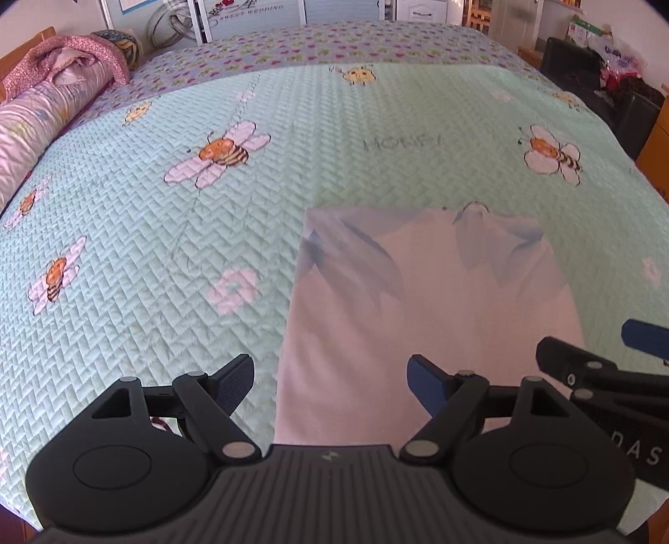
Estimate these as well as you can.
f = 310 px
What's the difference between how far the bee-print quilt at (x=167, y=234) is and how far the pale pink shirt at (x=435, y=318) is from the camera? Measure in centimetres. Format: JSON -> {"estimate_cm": 10.6}
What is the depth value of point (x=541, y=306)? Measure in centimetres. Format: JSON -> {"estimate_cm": 25.2}
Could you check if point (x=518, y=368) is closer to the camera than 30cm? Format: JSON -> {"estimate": true}
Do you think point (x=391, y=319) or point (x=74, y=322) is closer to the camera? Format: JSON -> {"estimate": "point (x=391, y=319)"}
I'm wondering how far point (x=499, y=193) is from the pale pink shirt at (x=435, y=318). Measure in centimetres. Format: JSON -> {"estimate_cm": 23.5}
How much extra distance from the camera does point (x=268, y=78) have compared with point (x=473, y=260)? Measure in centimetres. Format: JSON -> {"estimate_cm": 34.1}
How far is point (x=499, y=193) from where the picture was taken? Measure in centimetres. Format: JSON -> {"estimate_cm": 36.7}
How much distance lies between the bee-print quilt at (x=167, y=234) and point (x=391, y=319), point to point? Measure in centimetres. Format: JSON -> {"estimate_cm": 29.7}
